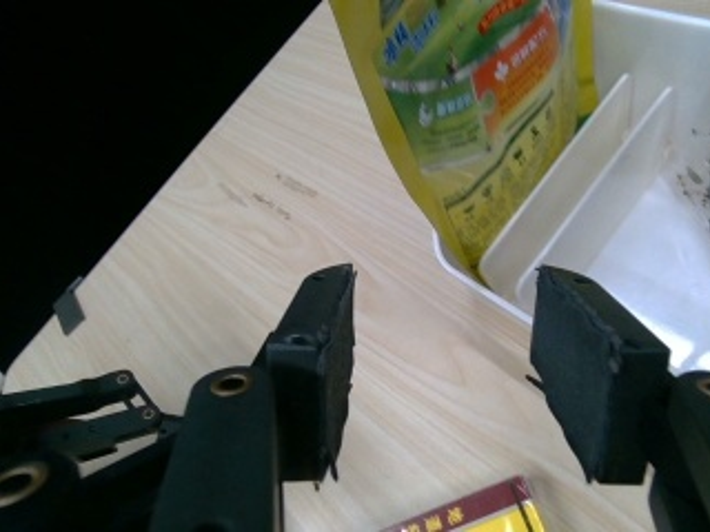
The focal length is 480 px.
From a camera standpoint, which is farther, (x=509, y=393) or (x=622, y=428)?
(x=509, y=393)

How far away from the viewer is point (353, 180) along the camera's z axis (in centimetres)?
36.6

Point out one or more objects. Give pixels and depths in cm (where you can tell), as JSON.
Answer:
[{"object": "yellow-green pouch", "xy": [482, 100], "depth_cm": 17.6}, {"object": "white divided tray", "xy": [613, 134]}]

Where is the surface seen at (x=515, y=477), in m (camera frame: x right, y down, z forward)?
(0.073, 0.096, 0.211)

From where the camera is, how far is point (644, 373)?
65 millimetres

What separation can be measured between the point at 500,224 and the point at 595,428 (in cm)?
15.8

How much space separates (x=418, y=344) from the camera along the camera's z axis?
28.6 centimetres

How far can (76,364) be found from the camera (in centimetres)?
41.6

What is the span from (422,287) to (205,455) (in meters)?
0.253

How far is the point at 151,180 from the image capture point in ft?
2.169

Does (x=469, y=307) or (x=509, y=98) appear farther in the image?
(x=469, y=307)

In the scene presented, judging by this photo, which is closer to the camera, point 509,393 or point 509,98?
point 509,98

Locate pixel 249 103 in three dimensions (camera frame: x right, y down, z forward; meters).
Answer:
(-0.099, -0.156, 0.469)

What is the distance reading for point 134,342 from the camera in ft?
1.302

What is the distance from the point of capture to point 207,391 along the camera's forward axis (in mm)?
67

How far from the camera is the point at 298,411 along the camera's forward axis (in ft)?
0.235

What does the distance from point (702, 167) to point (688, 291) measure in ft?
0.202
